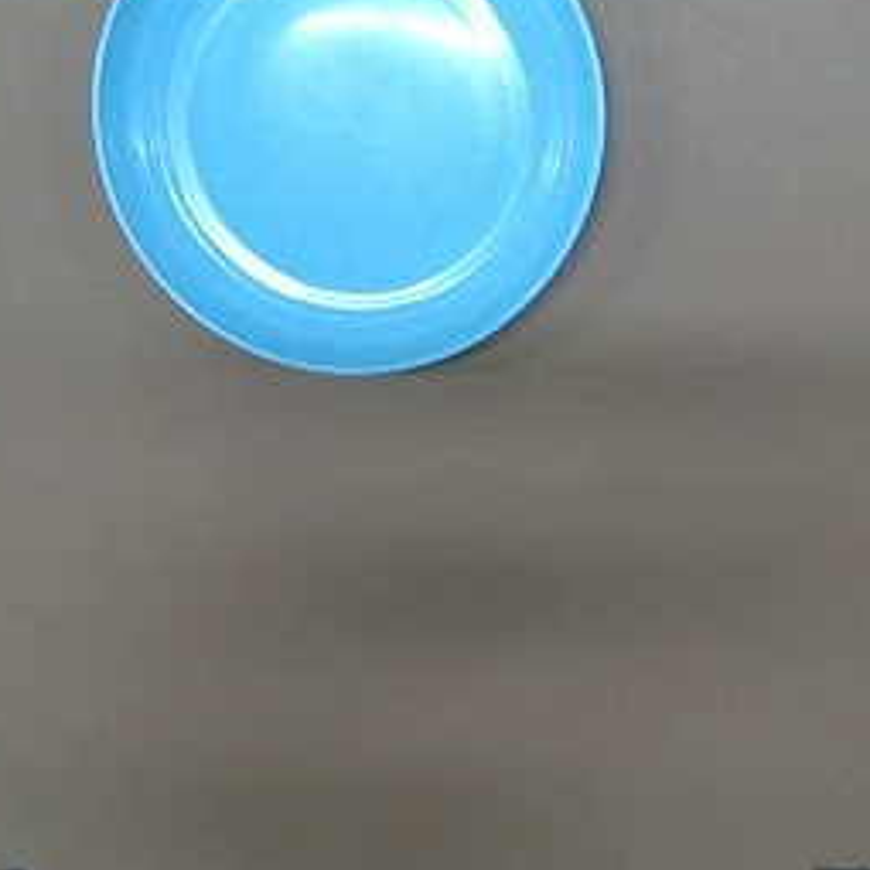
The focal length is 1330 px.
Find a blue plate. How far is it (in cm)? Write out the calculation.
Position in the image: (349, 87)
Edges: (97, 112), (602, 112)
Span in the image = 602 - 97 = 505 px
Real span ≈ 19.6 cm
Distance = focal length · real span / span in the image = 1330 · 19.6 / 505 = 51.6 cm
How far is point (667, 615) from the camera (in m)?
0.56
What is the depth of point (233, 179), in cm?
52.9
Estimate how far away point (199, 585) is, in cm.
57.0
